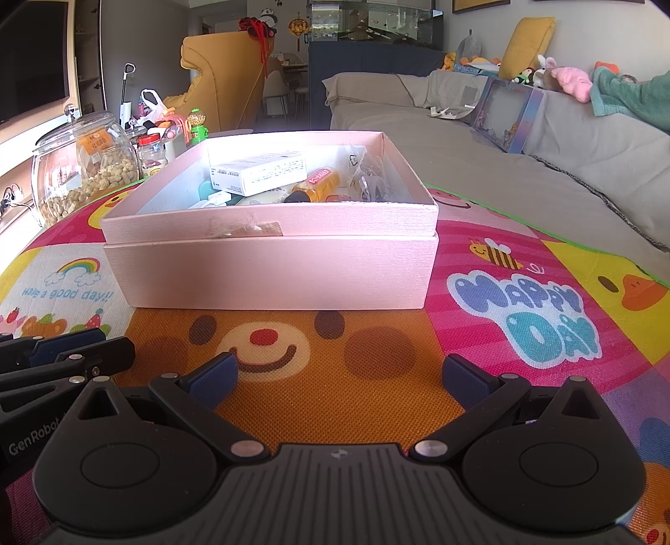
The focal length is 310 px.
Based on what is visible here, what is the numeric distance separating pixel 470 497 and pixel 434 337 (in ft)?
0.439

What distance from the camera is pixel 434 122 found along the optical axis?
1.127m

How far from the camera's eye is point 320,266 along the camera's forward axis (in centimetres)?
16.7

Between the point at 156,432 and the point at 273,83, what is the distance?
3.940 metres

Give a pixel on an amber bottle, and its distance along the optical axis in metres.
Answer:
(318, 187), 0.287 metres

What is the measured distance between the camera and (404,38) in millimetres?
1828

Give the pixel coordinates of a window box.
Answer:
(509,113)

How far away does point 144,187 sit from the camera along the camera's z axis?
0.632 feet

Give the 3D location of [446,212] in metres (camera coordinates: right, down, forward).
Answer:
(0.111, -0.073, 0.305)

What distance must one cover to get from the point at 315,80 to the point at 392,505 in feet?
7.569

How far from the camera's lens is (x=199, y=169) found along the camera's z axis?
0.283 m

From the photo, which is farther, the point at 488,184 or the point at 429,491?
the point at 488,184

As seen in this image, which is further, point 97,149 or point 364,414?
point 97,149

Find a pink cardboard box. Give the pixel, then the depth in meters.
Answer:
(268, 273), 0.169 meters

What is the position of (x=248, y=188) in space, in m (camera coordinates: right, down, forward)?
(-0.075, -0.078, 0.244)

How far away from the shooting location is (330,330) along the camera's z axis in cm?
17.5

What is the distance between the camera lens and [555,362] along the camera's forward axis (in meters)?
0.155

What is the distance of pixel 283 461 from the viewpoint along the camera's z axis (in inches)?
2.04

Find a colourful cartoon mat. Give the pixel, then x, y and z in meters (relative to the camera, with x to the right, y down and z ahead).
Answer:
(524, 310), at (0.128, 0.019, 0.189)

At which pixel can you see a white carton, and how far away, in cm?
(260, 170), 24.5 cm

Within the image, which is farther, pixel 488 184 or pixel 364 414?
pixel 488 184

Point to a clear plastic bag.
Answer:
[369,176]
